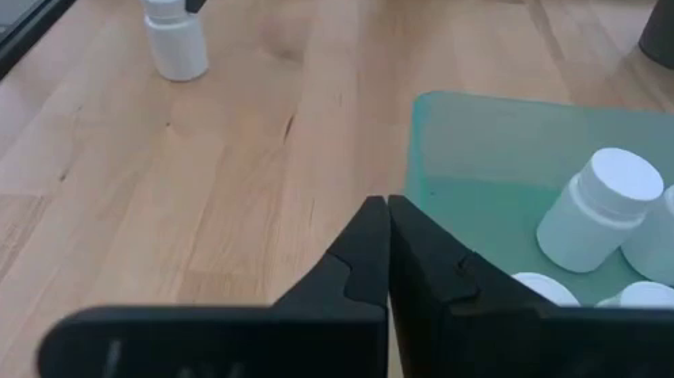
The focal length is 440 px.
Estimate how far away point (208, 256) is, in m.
0.252
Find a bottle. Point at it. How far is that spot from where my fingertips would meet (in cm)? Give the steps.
Where the fingertips would meet: at (386, 226), depth ≈ 10.9 cm
Bottle: at (596, 216), depth ≈ 23.1 cm
Forward = object depth - fingertip depth = 23.1 - 10.9 = 12.2 cm
Right of the fingertips ≈ 12.2 cm
Down from the fingertips ≈ 1.5 cm
Total distance = sqrt(forward^2 + right^2 + down^2) = sqrt(12.2^2 + 12.2^2 + 1.5^2) = 17.3 cm
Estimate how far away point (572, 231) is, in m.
0.245
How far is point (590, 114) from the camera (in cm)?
26.8
